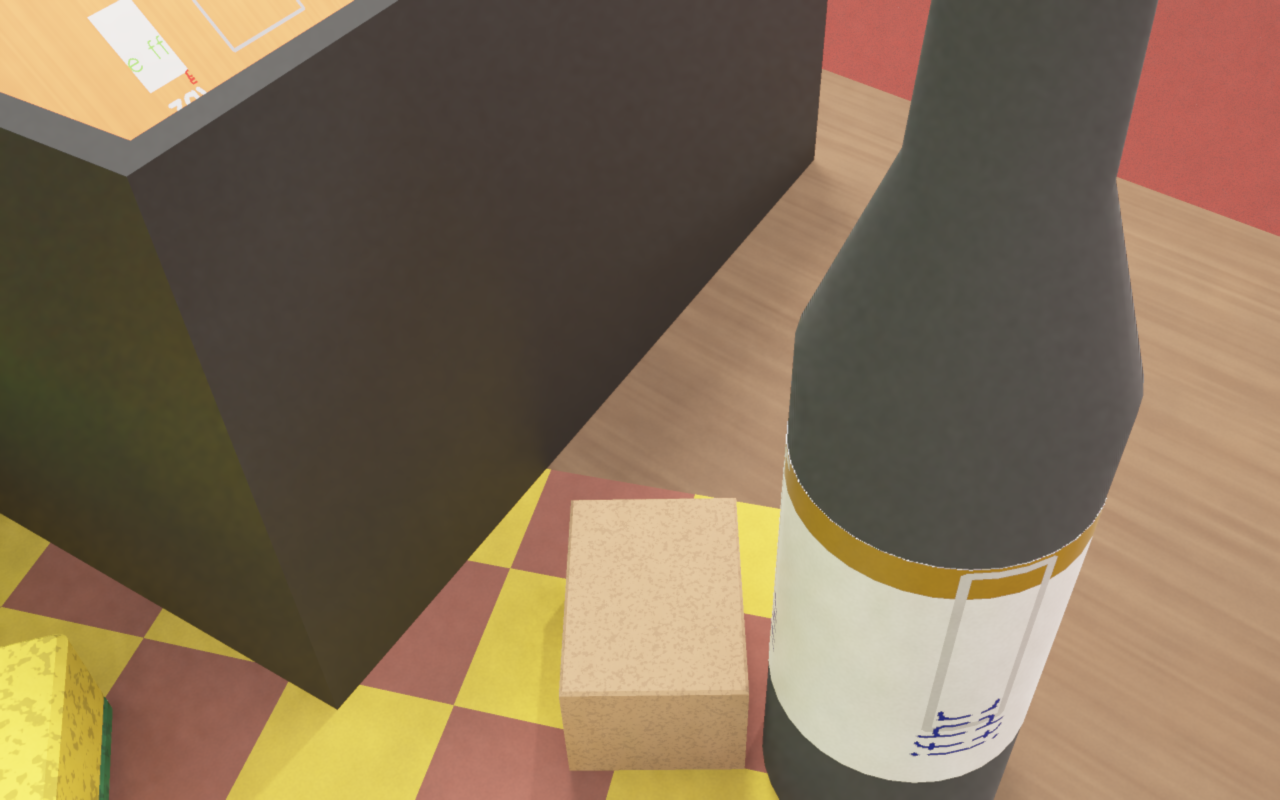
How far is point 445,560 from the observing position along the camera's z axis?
343 millimetres

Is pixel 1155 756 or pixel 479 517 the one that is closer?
pixel 1155 756

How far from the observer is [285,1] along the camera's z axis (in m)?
0.38

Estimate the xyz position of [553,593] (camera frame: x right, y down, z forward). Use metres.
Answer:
(-0.025, 0.056, 0.345)

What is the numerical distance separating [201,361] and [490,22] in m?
0.10

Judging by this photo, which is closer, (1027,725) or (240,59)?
(1027,725)

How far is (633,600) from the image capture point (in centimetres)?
29.7

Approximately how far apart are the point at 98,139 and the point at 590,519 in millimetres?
156

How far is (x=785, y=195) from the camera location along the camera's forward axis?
1.583 ft

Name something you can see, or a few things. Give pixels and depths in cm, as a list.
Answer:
- box (654, 636): 29.0 cm

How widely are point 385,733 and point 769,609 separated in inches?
4.35

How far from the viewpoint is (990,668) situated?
0.23 metres

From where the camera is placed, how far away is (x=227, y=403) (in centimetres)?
24.1

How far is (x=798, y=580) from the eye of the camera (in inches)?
9.30

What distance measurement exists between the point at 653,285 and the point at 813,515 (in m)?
0.20

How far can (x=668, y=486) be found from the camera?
1.225 ft

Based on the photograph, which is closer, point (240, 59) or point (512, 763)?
point (512, 763)

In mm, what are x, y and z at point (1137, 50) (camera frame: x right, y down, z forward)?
(66, -46, 158)
